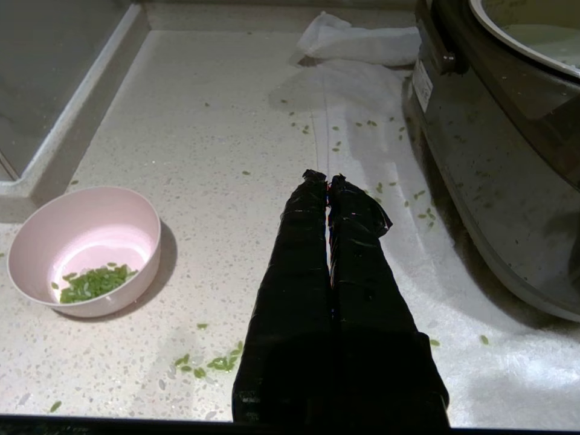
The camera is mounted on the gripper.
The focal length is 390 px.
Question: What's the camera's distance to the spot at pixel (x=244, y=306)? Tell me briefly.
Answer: Approximately 0.330 meters.

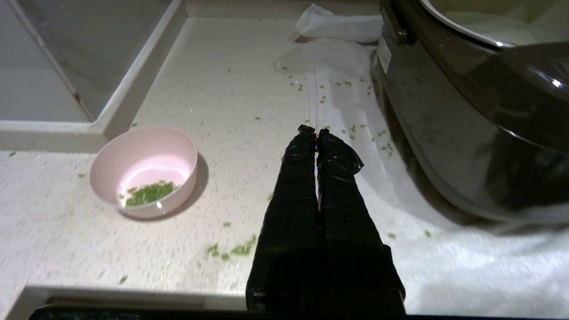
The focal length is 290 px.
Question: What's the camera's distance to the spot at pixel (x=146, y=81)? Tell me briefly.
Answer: Approximately 0.469 meters.

